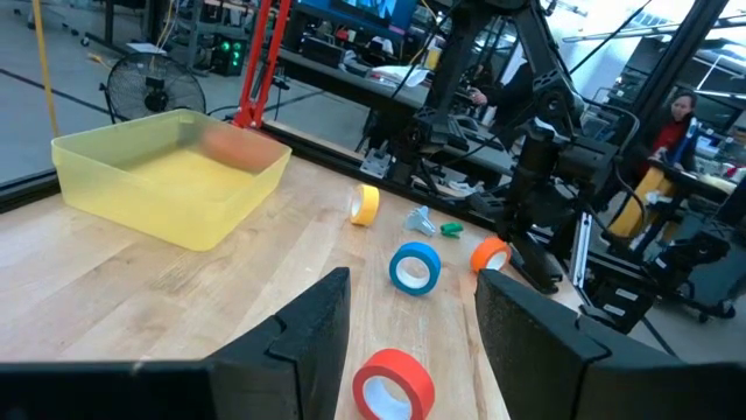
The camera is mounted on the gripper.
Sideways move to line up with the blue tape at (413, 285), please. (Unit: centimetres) right by 3.5 cm
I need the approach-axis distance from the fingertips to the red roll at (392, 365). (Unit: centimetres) 13.1 cm
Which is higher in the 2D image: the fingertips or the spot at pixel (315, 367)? the fingertips
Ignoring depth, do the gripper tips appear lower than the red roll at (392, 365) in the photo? no
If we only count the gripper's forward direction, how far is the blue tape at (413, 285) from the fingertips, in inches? 12.6 in
